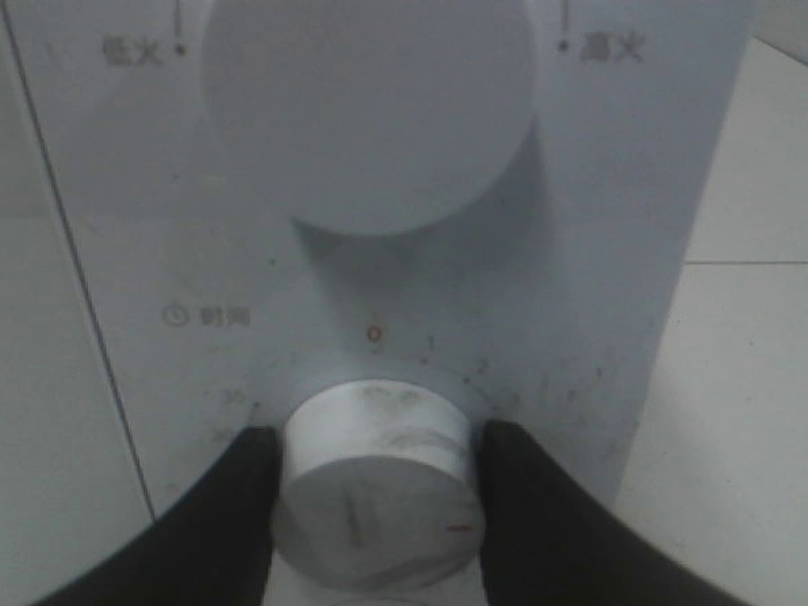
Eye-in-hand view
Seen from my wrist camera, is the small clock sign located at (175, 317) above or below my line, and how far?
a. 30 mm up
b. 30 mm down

a. 30 mm up

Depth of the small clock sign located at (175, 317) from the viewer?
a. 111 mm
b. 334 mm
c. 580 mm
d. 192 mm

a. 111 mm

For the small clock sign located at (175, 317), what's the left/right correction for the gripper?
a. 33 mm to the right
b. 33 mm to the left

b. 33 mm to the left

